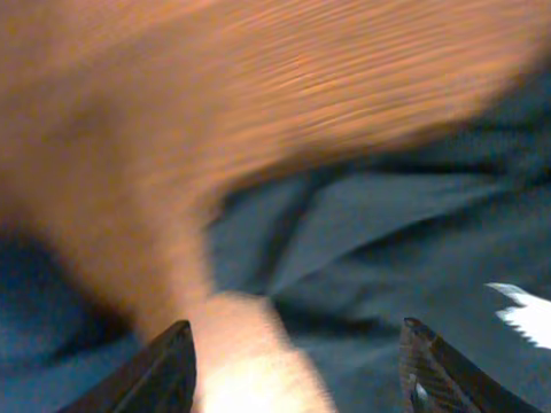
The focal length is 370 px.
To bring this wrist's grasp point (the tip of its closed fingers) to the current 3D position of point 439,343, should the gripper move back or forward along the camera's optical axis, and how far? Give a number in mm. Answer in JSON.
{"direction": "back", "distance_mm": 20}

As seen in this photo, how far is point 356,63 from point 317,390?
0.588 feet

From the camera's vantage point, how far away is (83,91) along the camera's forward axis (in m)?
0.229

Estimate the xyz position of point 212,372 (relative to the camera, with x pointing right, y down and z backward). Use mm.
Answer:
(-37, 101, -228)

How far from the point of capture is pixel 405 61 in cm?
17.7

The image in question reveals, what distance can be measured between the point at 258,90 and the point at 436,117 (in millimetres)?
92

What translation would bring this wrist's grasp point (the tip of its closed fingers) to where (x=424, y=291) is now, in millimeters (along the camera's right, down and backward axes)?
(71, 10, -92)

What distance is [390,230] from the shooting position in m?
0.188

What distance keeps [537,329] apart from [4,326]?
0.256 m

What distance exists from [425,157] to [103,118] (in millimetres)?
184

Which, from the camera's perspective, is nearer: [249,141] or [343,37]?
[343,37]

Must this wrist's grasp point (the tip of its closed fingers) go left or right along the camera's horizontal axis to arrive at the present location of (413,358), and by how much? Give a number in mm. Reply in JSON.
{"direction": "right", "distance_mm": 26}

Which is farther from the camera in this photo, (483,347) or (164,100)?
(164,100)

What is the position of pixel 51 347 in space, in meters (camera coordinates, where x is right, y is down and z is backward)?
(-0.109, 0.069, -0.188)

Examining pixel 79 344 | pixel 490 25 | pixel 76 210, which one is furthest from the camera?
pixel 76 210

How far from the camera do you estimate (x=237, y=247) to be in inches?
8.40

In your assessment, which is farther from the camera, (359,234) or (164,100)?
(164,100)

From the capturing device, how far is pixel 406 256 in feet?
0.615

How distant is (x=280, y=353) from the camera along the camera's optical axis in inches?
8.42

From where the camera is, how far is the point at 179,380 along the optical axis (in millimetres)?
85

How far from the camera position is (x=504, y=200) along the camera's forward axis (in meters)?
0.171

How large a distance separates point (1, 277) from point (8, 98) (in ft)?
0.405

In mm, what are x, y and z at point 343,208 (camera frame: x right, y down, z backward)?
(36, 1, -194)

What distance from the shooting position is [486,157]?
0.171 m

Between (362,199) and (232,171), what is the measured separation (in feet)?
0.237

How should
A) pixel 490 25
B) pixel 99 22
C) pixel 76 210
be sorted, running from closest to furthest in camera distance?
pixel 490 25, pixel 99 22, pixel 76 210

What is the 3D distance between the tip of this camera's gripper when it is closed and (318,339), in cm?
12.0
